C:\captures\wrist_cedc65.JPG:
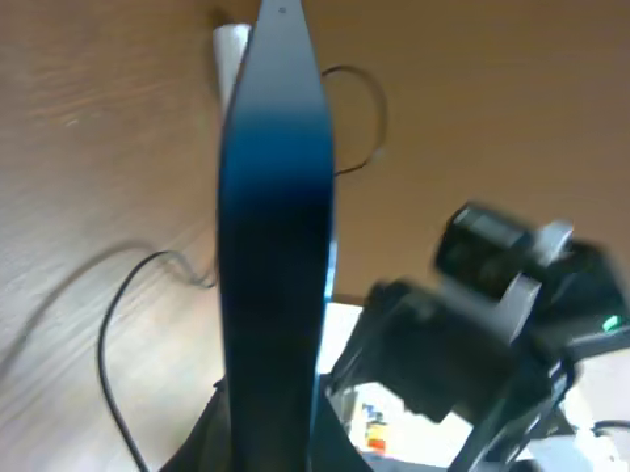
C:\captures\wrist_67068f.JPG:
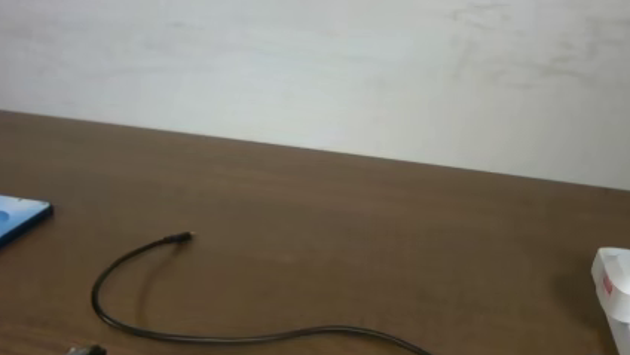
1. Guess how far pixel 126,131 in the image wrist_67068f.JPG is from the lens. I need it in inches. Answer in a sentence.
The camera is separated from pixel 126,131 in the image wrist_67068f.JPG by 27.7 inches.
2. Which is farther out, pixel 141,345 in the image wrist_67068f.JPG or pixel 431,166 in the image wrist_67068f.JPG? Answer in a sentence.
In terms of distance to the camera, between pixel 141,345 in the image wrist_67068f.JPG and pixel 431,166 in the image wrist_67068f.JPG the larger belongs to pixel 431,166 in the image wrist_67068f.JPG.
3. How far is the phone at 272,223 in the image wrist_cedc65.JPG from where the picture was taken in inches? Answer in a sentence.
In camera coordinates, the phone at 272,223 in the image wrist_cedc65.JPG has a depth of 2.0 inches.
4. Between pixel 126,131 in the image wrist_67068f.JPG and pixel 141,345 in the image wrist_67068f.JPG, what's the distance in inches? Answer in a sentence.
The direct distance between pixel 126,131 in the image wrist_67068f.JPG and pixel 141,345 in the image wrist_67068f.JPG works out to 17.2 inches.
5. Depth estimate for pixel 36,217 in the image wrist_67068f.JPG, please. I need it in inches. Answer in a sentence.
The depth of pixel 36,217 in the image wrist_67068f.JPG is 18.6 inches.
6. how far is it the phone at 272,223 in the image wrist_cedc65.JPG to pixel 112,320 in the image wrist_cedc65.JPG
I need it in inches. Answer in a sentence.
The segment joining the phone at 272,223 in the image wrist_cedc65.JPG and pixel 112,320 in the image wrist_cedc65.JPG has a length of 13.6 inches.
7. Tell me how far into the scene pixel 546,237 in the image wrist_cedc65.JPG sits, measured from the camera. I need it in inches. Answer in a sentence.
The depth of pixel 546,237 in the image wrist_cedc65.JPG is 9.0 inches.
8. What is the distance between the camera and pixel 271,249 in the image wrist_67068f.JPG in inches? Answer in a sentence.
The z-distance from the camera to pixel 271,249 in the image wrist_67068f.JPG is 17.4 inches.
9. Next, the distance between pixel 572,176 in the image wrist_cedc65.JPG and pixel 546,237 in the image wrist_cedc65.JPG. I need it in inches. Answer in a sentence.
Measured point to point, pixel 572,176 in the image wrist_cedc65.JPG and pixel 546,237 in the image wrist_cedc65.JPG are 25.8 inches apart.
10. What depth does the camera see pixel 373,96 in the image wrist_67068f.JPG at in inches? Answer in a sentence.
The scene depth at pixel 373,96 in the image wrist_67068f.JPG is 23.8 inches.
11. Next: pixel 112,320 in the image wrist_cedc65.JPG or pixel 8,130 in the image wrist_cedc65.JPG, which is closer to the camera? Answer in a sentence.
Looking at pixel 112,320 in the image wrist_cedc65.JPG and pixel 8,130 in the image wrist_cedc65.JPG, what sits nearer the lens is pixel 8,130 in the image wrist_cedc65.JPG.
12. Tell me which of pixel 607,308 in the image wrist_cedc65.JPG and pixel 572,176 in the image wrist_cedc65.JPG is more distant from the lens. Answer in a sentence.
For pixel 607,308 in the image wrist_cedc65.JPG versus pixel 572,176 in the image wrist_cedc65.JPG, the deeper object is pixel 572,176 in the image wrist_cedc65.JPG.
